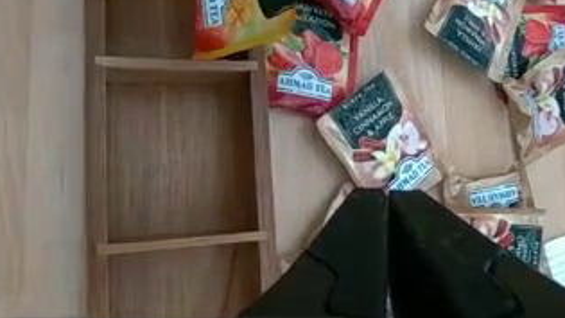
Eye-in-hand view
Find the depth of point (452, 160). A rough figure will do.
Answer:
roughly 14 inches
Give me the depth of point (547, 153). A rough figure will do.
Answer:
roughly 15 inches
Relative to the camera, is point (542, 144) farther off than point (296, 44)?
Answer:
yes
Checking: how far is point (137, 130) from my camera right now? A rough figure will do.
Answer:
roughly 11 inches
